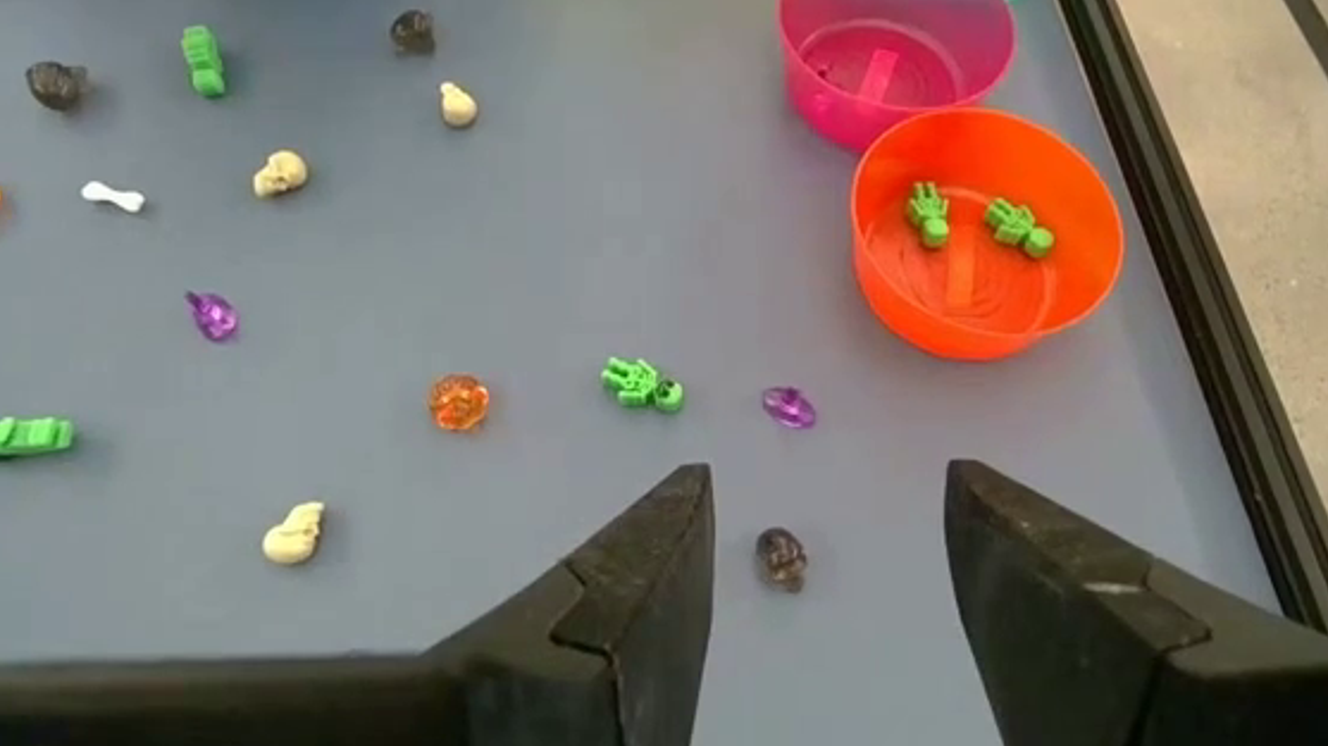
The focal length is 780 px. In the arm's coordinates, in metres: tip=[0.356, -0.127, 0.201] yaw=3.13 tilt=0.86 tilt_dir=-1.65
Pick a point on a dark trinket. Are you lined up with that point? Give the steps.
Dark trinket: at (780, 549)
Spot straight below the gripper: (740, 684)
Offset right in the image ≈ 0.013 m
Offset up in the image ≈ 0.047 m
Image right, in the arm's axes = (cos(yaw), sin(yaw)) = (cos(3.13), sin(3.13)) = (-1.000, 0.012)
Image up, in the arm's axes = (-sin(yaw), cos(yaw)) = (-0.012, -1.000)
Move = offset right × image right + offset up × image up = 0.013 × (-1.000, 0.012) + 0.047 × (-0.012, -1.000) = (-0.014, -0.047) m
Goal = tip + move = (0.356, -0.127) + (-0.014, -0.047) = (0.342, -0.174) m
Length of the move = √((-0.014)² + (-0.047)²) = 0.049 m
Lined up (within 0.02 m)? 0.049 ≥ 0.02, so no
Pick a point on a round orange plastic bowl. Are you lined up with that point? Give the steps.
Round orange plastic bowl: at (971, 299)
Spot straight below the gripper: (740, 684)
Offset right in the image ≈ 0.105 m
Offset up in the image ≈ 0.168 m
Image right, in the arm's axes = (cos(yaw), sin(yaw)) = (cos(3.13), sin(3.13)) = (-1.000, 0.012)
Image up, in the arm's axes = (-sin(yaw), cos(yaw)) = (-0.012, -1.000)
Move = offset right × image right + offset up × image up = 0.105 × (-1.000, 0.012) + 0.168 × (-0.012, -1.000) = (-0.107, -0.167) m
Goal = tip + move = (0.356, -0.127) + (-0.107, -0.167) = (0.249, -0.294) m
Length of the move = √((-0.107)² + (-0.167)²) = 0.198 m
Lined up (within 0.02 m)? 0.198 ≥ 0.02, so no
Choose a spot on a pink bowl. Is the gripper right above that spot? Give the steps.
Pink bowl: at (895, 25)
Spot straight below the gripper: (740, 684)
Offset right in the image ≈ 0.081 m
Offset up in the image ≈ 0.339 m
Image right, in the arm's axes = (cos(yaw), sin(yaw)) = (cos(3.13), sin(3.13)) = (-1.000, 0.012)
Image up, in the arm's axes = (-sin(yaw), cos(yaw)) = (-0.012, -1.000)
Move = offset right × image right + offset up × image up = 0.081 × (-1.000, 0.012) + 0.339 × (-0.012, -1.000) = (-0.085, -0.338) m
Goal = tip + move = (0.356, -0.127) + (-0.085, -0.338) = (0.271, -0.465) m
Length of the move = √((-0.085)² + (-0.338)²) = 0.349 m
Lined up (within 0.02 m)? 0.349 ≥ 0.02, so no
